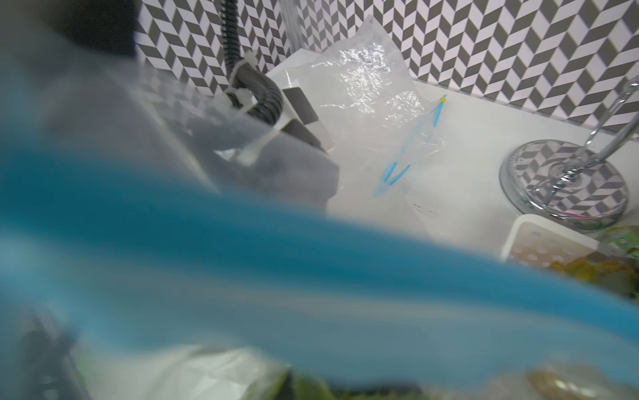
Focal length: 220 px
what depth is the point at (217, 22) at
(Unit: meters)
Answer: 0.508
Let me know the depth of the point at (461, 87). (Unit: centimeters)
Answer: 47.1
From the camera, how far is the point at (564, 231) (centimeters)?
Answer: 20.7
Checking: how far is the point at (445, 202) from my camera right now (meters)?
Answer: 0.328
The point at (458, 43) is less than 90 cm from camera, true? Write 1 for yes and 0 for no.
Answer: 1
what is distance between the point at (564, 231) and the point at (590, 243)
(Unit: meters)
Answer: 0.019
